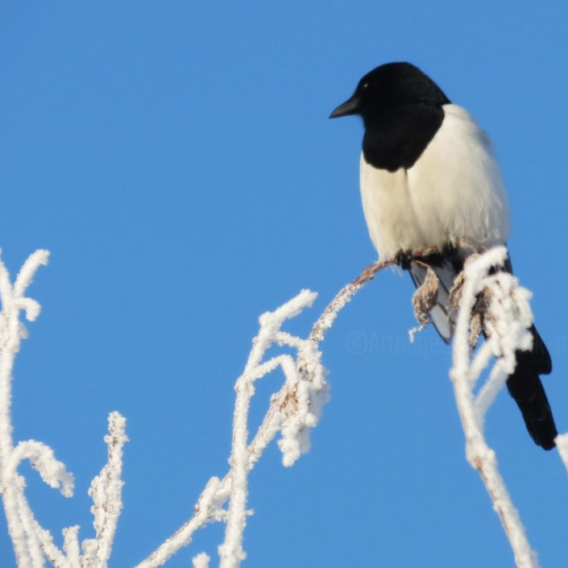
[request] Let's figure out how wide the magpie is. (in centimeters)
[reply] 10.9 centimetres
